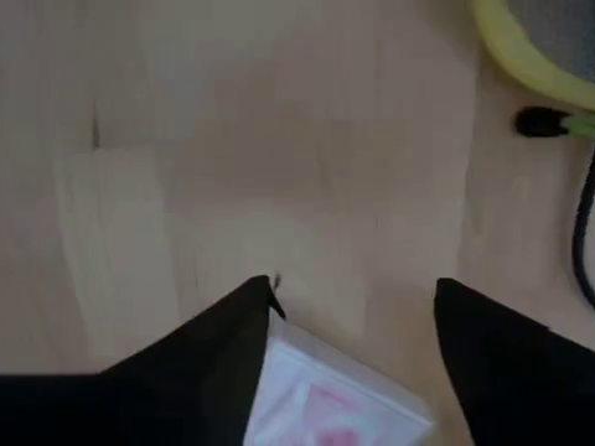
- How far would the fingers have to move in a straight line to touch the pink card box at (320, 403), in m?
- about 0.079 m
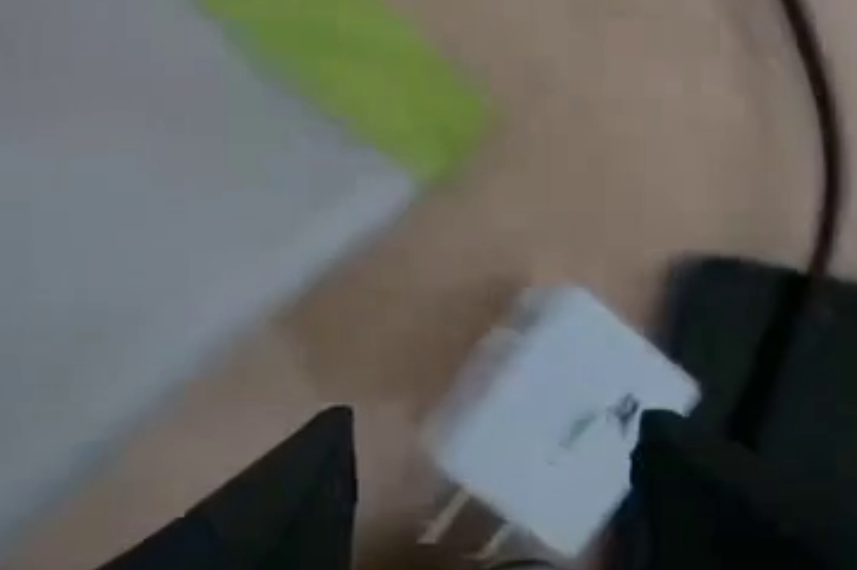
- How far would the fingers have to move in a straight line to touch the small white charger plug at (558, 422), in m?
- about 0.045 m
